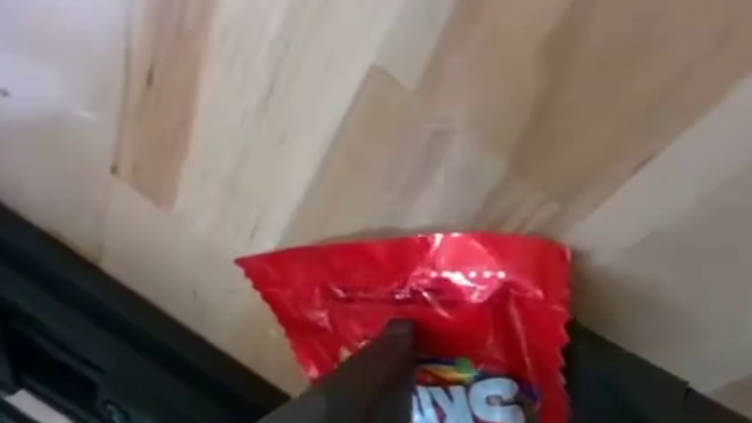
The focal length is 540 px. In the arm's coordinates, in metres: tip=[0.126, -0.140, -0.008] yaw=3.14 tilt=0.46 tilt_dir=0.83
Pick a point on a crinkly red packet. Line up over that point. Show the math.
Crinkly red packet: at (440, 361)
Spot straight below the gripper: (485, 341)
Offset right in the image ≈ -0.008 m
Offset up in the image ≈ -0.001 m
Image right, in the arm's axes = (cos(yaw), sin(yaw)) = (cos(3.14), sin(3.14)) = (-1.000, 0.002)
Image up, in the arm's axes = (-sin(yaw), cos(yaw)) = (-0.002, -1.000)
Move = offset right · image right + offset up · image up = -0.008 · (-1.000, 0.002) + (-0.001) · (-0.002, -1.000) = (0.008, 0.001) m
Goal = tip + move = (0.126, -0.140) + (0.008, 0.001) = (0.134, -0.139) m
Length of the move = √(0.008² + 0.001²) = 0.008 m
Lined up before the move (within 0.02 m)? 0.008 < 0.02, so yes
